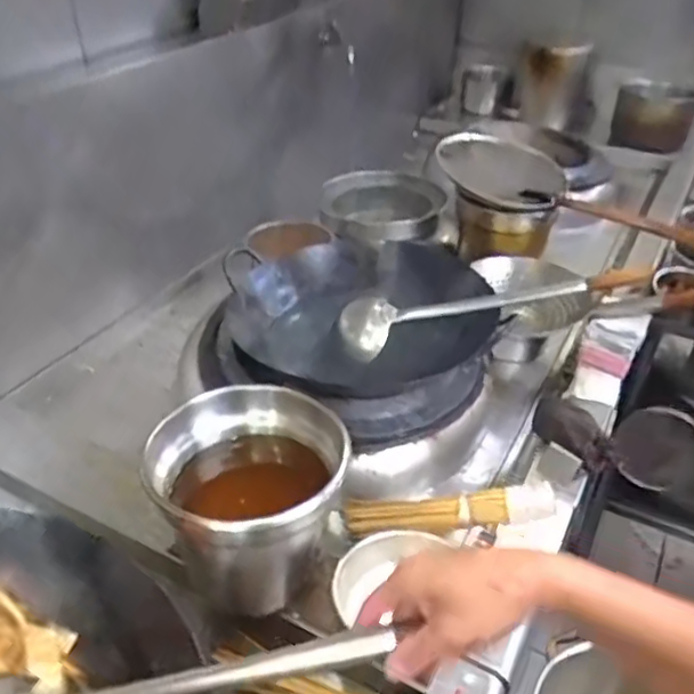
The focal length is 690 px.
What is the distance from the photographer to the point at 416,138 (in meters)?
2.61

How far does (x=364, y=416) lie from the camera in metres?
1.00

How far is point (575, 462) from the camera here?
97.3 cm

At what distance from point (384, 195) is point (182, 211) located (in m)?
0.50

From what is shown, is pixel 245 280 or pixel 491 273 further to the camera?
pixel 491 273

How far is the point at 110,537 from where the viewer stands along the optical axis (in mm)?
935

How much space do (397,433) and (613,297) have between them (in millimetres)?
498

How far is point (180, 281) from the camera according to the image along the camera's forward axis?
1464 mm

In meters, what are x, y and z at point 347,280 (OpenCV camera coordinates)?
(0.001, -0.123, 1.263)

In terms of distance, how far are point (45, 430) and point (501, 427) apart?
760mm

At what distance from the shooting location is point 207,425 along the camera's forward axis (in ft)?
2.74

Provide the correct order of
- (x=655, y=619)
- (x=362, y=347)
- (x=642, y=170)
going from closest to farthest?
(x=655, y=619), (x=362, y=347), (x=642, y=170)

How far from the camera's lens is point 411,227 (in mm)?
1555

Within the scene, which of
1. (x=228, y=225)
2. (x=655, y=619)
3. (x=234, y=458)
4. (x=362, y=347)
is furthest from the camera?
(x=228, y=225)

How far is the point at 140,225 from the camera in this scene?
1.42m

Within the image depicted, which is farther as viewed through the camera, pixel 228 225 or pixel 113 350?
pixel 228 225

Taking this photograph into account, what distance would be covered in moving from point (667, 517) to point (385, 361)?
865 mm

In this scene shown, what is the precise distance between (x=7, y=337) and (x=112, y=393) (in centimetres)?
21.2

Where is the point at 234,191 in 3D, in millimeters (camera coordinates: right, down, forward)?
(-255, -353, 1557)

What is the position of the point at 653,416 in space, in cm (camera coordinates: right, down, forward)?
(61.4, 13.8, 137.7)

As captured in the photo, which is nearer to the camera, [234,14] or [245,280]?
[245,280]

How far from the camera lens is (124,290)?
136.0 cm

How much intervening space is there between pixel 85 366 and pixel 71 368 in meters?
0.03
